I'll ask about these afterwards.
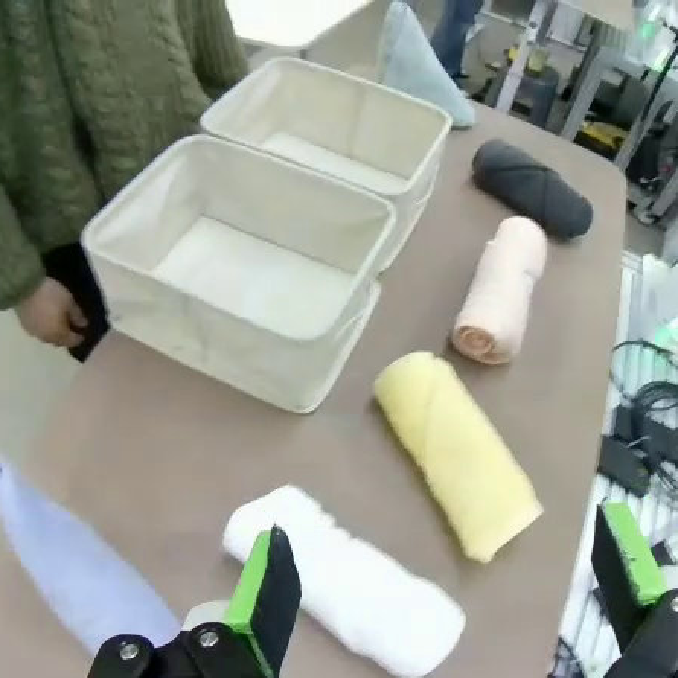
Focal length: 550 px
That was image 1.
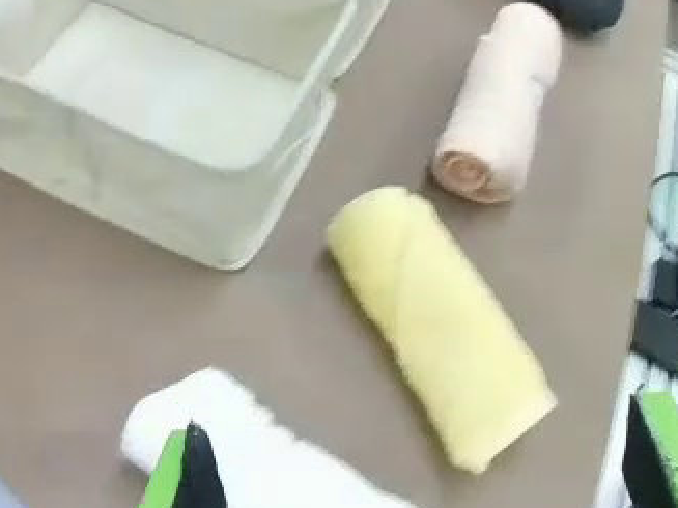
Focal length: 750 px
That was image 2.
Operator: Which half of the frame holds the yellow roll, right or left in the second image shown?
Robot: right
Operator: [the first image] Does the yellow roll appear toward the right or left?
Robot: right
